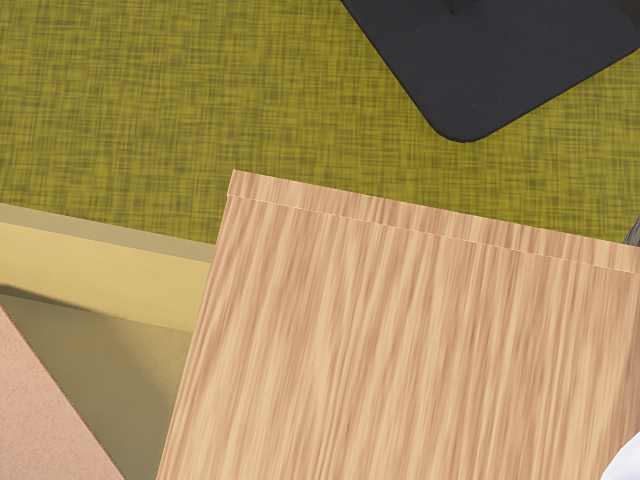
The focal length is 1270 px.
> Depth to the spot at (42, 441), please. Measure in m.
0.56
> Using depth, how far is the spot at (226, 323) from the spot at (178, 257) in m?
0.06
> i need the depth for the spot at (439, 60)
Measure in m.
0.83
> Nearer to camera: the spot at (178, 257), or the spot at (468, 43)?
spot at (178, 257)
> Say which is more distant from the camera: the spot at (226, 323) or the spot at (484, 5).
spot at (484, 5)
